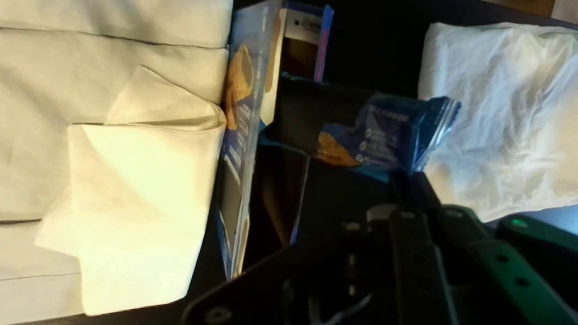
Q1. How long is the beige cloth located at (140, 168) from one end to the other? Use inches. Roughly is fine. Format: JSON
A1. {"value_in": 7}

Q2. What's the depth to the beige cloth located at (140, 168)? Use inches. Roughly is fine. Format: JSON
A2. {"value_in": 13}

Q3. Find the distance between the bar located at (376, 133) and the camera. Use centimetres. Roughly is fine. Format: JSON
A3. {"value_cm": 16}

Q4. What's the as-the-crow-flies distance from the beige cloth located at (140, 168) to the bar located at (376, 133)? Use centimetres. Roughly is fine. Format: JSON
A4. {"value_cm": 24}

